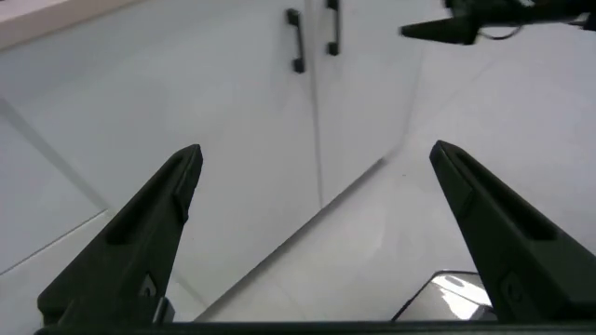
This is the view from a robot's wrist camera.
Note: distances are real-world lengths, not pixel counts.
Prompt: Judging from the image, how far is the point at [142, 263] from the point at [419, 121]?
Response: I get 130.0 centimetres.

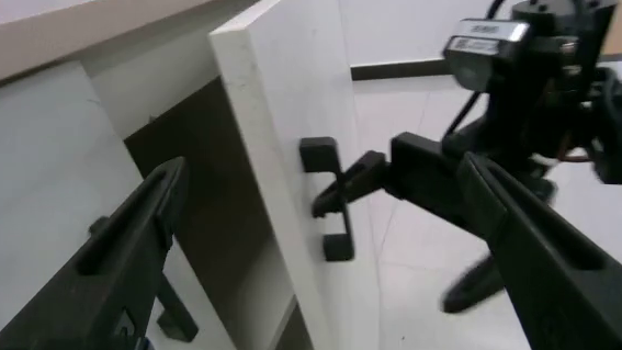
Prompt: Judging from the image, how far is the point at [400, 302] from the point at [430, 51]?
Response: I get 133.1 centimetres.

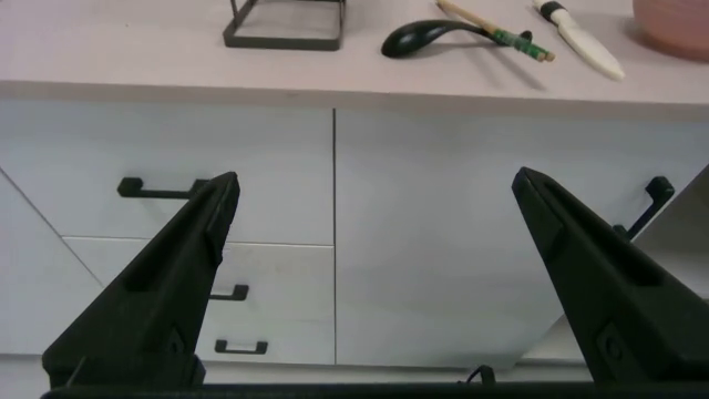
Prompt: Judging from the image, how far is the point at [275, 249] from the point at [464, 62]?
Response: I get 31.8 centimetres.

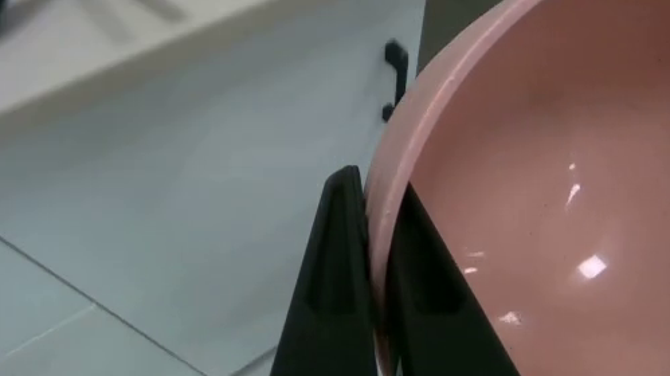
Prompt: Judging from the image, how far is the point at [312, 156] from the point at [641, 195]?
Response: I get 34.4 centimetres.

